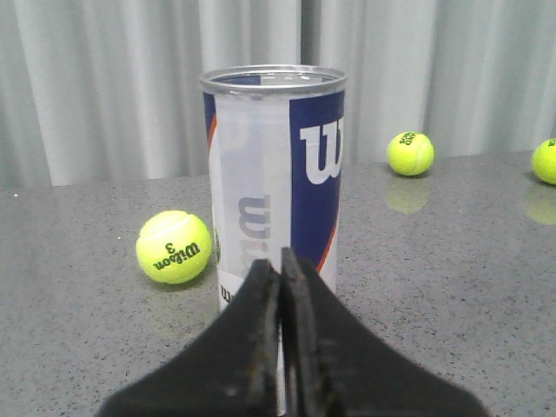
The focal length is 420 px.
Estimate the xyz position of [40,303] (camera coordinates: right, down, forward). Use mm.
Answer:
(-213, 102, 383)

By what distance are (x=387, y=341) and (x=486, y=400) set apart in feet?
0.248

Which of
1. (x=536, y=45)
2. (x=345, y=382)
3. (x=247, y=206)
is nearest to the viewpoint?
(x=345, y=382)

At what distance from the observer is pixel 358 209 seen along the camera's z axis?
1.806 feet

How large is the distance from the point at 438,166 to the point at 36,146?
61.8cm

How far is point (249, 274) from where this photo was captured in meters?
0.106

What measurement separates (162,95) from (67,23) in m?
0.149

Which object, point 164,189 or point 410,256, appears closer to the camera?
point 410,256

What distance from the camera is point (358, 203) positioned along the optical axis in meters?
0.567

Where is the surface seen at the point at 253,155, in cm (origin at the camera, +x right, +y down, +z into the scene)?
(-1.2, -1.6, 20.4)

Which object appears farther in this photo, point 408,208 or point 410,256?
point 408,208

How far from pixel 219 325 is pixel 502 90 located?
2.607 ft

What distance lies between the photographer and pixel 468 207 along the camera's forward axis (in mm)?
549

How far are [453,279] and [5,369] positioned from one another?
15.02 inches

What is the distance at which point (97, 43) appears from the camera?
1.954ft

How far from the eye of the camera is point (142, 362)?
1.045 feet

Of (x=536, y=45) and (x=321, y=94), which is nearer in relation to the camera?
(x=321, y=94)

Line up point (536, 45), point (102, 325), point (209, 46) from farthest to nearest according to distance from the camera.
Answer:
point (536, 45) > point (209, 46) > point (102, 325)

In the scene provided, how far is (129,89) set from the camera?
612 mm

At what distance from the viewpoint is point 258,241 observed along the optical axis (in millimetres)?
223

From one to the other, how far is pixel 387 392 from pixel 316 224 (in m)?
0.165

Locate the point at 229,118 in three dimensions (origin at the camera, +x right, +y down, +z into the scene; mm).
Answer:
(-23, -33, 200)

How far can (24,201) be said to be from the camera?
588mm
